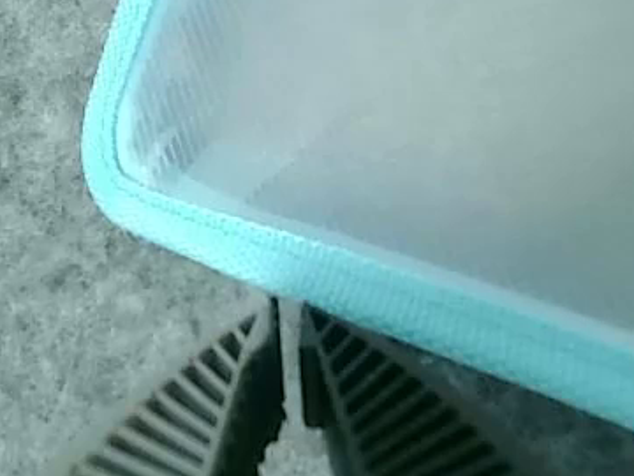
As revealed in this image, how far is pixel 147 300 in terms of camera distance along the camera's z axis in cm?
16.6

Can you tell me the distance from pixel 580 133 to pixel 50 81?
0.118m

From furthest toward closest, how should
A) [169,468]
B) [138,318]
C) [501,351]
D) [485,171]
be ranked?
[138,318] > [485,171] > [501,351] > [169,468]

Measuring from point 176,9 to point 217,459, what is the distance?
10.5 centimetres

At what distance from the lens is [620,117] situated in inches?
5.43

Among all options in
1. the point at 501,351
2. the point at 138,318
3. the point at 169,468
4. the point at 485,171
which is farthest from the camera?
the point at 138,318

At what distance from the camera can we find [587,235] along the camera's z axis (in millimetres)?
137

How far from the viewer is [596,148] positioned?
0.139 m

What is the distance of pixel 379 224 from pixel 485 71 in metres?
0.035

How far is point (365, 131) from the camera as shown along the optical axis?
6.06 inches

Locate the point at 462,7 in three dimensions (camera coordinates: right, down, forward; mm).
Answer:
(28, -45, 151)

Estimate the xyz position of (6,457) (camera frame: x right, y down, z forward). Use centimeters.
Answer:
(-6.5, 4.6, 17.2)

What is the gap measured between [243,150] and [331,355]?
0.190 ft

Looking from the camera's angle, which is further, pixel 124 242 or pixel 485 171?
pixel 124 242

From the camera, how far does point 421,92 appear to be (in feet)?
0.498

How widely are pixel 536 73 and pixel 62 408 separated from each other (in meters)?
0.117

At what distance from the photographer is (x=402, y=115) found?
152 millimetres

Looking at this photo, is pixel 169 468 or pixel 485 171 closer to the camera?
pixel 169 468

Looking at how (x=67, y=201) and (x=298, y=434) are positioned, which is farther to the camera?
(x=67, y=201)

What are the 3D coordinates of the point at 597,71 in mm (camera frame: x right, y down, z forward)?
(51, -30, 140)

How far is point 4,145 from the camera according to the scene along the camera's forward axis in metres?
0.185

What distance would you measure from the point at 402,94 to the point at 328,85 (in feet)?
0.049

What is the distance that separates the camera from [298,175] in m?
0.155
